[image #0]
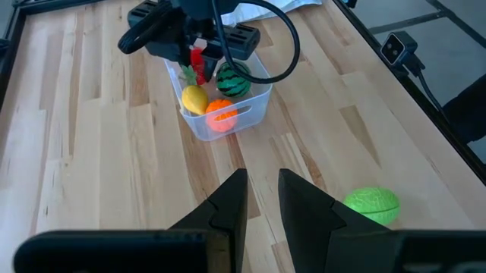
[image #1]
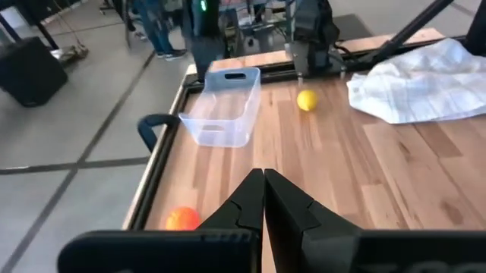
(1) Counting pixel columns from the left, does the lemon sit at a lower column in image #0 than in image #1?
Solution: yes
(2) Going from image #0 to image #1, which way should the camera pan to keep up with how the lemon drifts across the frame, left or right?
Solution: right
